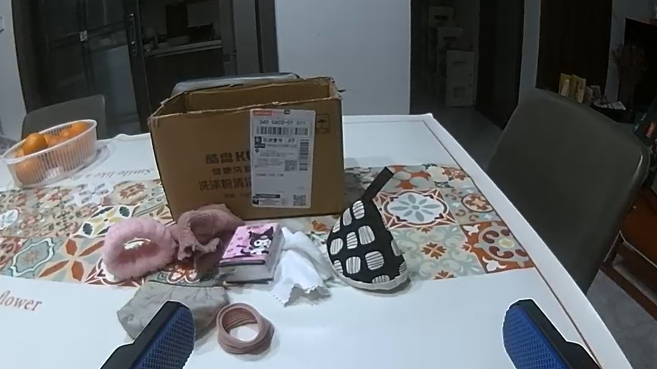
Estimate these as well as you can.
<question>If the camera's axes are x right, y down, z forward, what are the coordinates of the pink tissue pack relative to the camera, in centimetres?</question>
<answer>(-9.4, 5.9, 36.2)</answer>
